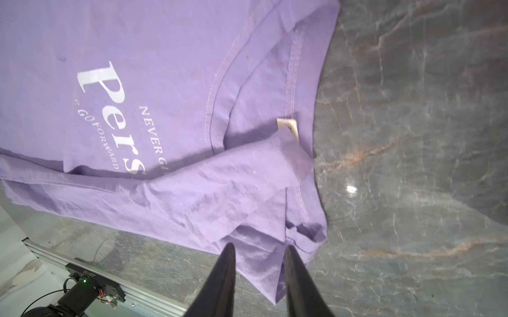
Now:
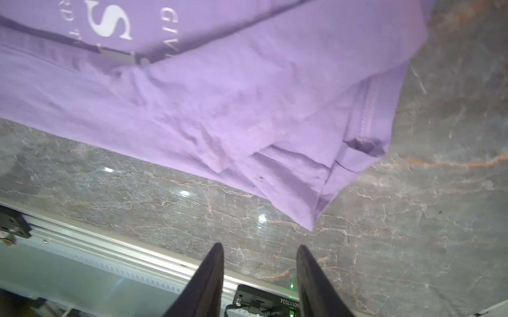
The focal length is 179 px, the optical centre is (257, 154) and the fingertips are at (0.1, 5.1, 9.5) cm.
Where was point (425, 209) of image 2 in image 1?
[414, 293]
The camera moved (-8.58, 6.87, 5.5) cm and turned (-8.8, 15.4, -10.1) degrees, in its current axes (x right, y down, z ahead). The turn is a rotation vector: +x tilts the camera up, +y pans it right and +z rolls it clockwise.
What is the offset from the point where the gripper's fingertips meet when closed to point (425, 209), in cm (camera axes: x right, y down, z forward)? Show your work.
Same point in image 1: (414, 293)
Lens distortion: small
Without the rotation = (414, 293) rotated by (8.8, -15.4, 10.1) degrees = (317, 253)
Shift in x = 317 − 425 = -108 px
Pixels from centre = 317 − 257 = 60 px
Depth = (focal length × move right − pixels from centre × move ahead) ÷ shift = (179 × (-8.58) − 60 × 5.5) ÷ (-108) = (-1535.82 − 330) ÷ (-108) = -1865.82 ÷ (-108) = 17.3 cm
Right of the camera ≈ 16.2 cm
Down from the camera ≈ 5.1 cm
Offset = (right, down, depth) − fingertips = (16.2, 5.1, 17.3) − (0.1, 5.1, 9.5) = (16.1, 0.0, 7.8) cm
Between the fingers? no
